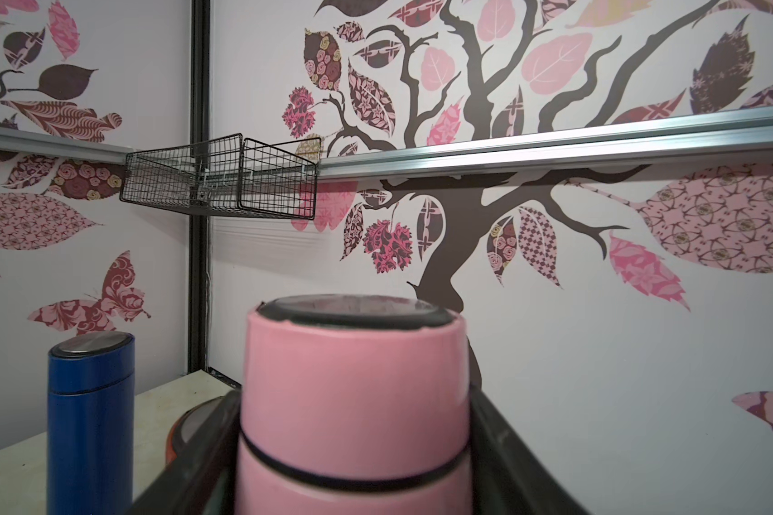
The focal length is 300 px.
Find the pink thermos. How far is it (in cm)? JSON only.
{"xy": [353, 394], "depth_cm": 6.4}
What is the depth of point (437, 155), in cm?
42.0
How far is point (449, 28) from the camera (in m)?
0.429
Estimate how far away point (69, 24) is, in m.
0.526
